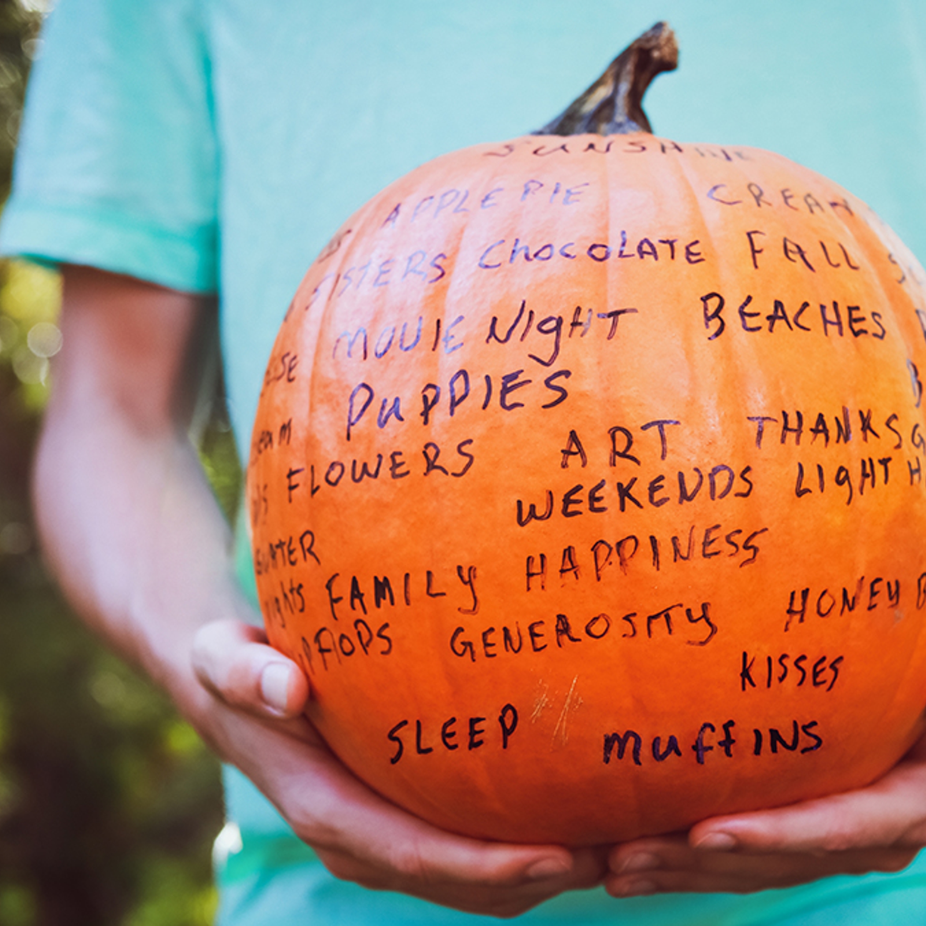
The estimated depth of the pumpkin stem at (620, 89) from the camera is 48.5 centimeters.
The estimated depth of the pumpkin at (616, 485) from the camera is 39.9 centimeters.
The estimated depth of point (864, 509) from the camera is 41.9 centimeters.
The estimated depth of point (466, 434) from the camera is 41.2 centimeters.
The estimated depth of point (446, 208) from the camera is 44.9 centimeters.
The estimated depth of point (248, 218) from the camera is 59.3 centimeters.
